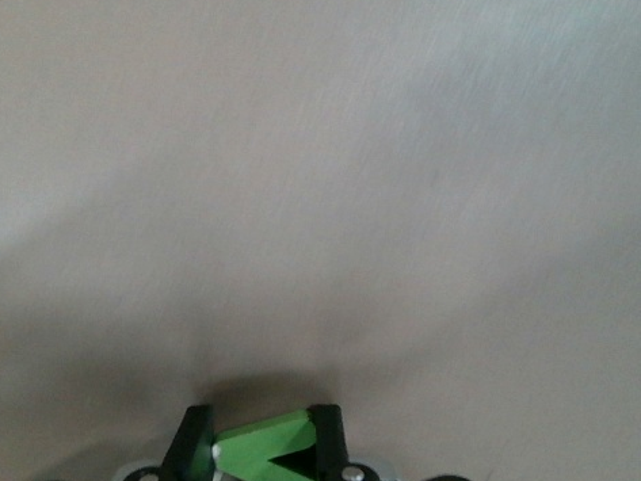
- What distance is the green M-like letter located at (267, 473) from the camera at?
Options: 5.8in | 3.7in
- 5.8in
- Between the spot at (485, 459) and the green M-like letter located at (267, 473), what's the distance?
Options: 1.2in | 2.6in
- 2.6in
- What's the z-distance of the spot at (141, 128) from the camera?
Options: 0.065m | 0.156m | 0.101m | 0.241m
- 0.156m
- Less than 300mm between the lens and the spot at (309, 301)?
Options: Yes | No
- Yes
